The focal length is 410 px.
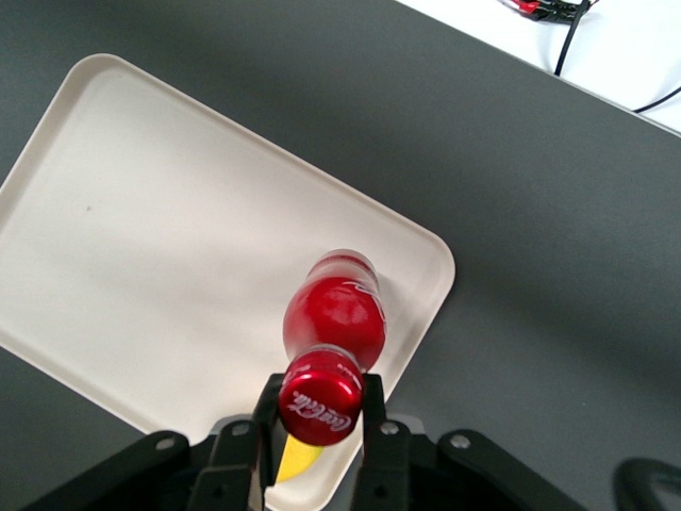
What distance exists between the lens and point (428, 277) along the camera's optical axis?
1.159ft

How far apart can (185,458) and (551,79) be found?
395 millimetres

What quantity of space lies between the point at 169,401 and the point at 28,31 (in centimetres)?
36.0

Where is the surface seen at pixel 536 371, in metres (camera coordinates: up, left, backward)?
(-0.099, -0.164, -0.350)

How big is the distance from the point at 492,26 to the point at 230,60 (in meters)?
0.238

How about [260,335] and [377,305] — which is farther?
[260,335]

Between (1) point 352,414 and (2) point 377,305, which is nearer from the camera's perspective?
(1) point 352,414

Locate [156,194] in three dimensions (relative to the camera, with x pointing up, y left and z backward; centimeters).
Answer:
(5.5, 16.8, -36.4)

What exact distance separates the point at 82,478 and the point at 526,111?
38.6cm

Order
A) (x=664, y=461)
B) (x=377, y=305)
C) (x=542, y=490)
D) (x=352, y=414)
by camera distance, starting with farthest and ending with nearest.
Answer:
(x=664, y=461) > (x=377, y=305) > (x=352, y=414) > (x=542, y=490)

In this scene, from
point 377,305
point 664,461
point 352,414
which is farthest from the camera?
point 664,461

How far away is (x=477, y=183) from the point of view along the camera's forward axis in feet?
1.168

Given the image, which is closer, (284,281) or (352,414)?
(352,414)

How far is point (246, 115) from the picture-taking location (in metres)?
0.363

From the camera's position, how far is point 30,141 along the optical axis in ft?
1.187

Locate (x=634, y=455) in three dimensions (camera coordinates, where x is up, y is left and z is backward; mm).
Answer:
(-170, -247, -346)

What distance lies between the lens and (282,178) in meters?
0.360

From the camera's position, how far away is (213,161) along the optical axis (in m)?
0.363

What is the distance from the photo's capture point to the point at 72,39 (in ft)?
1.216

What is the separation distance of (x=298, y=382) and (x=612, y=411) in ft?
1.121

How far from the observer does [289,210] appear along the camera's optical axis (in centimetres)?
35.9

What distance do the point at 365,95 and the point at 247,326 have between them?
0.228 metres

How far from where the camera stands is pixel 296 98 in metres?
0.362
